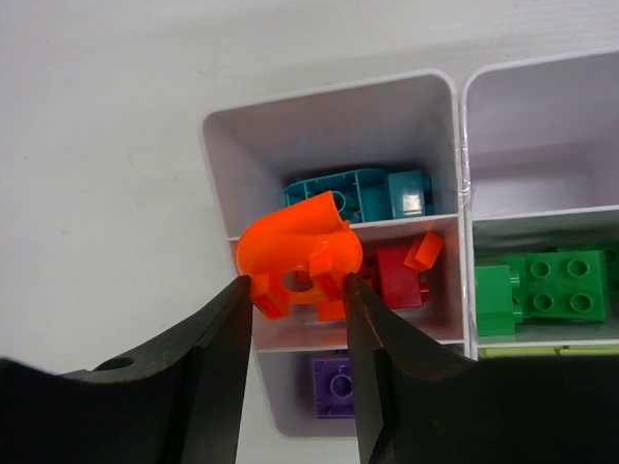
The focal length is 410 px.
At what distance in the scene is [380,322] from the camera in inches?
3.82

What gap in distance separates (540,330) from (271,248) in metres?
0.130

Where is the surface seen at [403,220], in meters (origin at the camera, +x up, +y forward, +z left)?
(0.004, 0.156, -0.036)

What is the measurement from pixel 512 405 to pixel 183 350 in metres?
0.067

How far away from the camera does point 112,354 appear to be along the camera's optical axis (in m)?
0.307

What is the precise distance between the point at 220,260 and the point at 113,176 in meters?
0.113

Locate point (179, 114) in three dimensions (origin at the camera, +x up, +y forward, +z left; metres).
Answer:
(0.089, 0.312, 0.099)

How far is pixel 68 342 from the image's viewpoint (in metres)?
0.317

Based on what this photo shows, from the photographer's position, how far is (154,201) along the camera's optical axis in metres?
0.311

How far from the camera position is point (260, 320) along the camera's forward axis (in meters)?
0.192

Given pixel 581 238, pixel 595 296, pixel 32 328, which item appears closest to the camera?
pixel 595 296

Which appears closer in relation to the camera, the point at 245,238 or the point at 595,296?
the point at 245,238

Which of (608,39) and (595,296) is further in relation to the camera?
(608,39)

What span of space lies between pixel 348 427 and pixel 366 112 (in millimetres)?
152

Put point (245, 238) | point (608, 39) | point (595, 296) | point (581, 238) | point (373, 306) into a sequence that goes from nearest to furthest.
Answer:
point (373, 306), point (245, 238), point (595, 296), point (581, 238), point (608, 39)

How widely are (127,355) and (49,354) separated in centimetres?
29.9

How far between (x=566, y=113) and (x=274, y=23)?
21.4cm

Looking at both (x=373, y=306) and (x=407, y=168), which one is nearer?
(x=373, y=306)

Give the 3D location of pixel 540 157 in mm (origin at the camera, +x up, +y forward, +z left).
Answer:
(44, 239, -136)

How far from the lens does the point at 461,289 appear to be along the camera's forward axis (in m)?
0.160

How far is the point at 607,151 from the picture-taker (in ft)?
0.710

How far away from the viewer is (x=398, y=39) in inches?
10.97

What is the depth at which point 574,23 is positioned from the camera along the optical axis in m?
0.254
